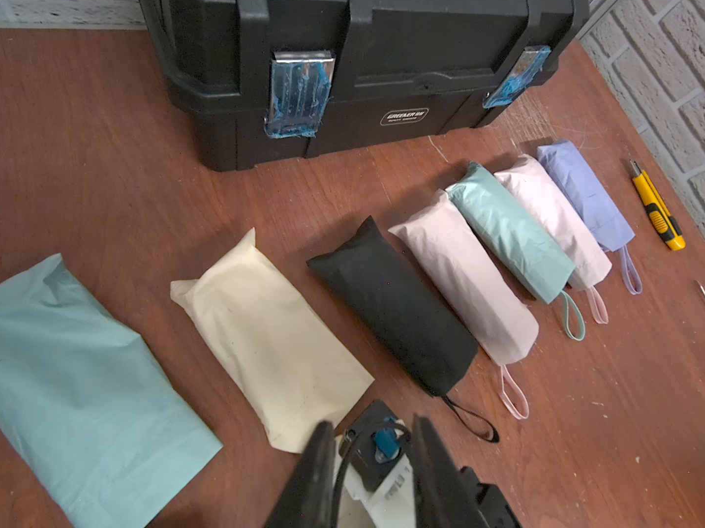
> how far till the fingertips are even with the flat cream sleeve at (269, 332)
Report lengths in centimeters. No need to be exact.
About 15 cm.
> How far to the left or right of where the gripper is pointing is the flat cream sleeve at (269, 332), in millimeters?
Left by 88 mm.
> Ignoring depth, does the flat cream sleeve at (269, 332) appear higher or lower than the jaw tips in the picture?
Higher.
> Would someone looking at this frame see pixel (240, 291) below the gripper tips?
No.
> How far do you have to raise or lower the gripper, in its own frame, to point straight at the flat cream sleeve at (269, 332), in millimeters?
Down by 96 mm.
